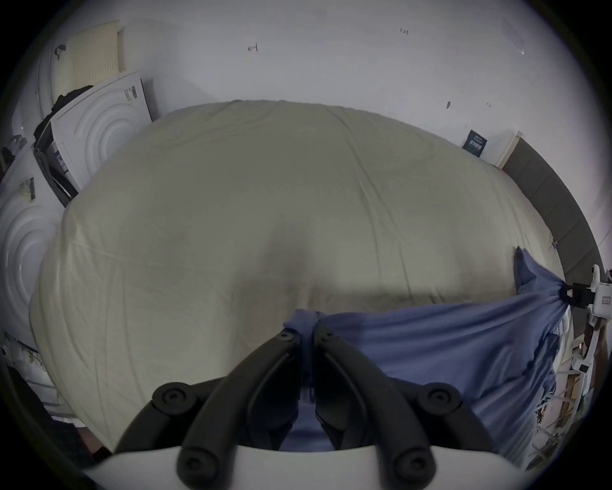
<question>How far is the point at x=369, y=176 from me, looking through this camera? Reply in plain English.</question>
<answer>Roughly 30.3 centimetres from the viewpoint.</answer>
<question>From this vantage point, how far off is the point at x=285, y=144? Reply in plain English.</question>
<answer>34.7 centimetres or so.</answer>
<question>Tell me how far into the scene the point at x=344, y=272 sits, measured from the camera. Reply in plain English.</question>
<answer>It's 20.1 centimetres away.</answer>
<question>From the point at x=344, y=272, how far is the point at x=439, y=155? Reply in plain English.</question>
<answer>Looks like 56.1 centimetres.</answer>
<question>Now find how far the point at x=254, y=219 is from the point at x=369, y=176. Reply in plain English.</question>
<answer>About 21.8 centimetres, straight-line.</answer>
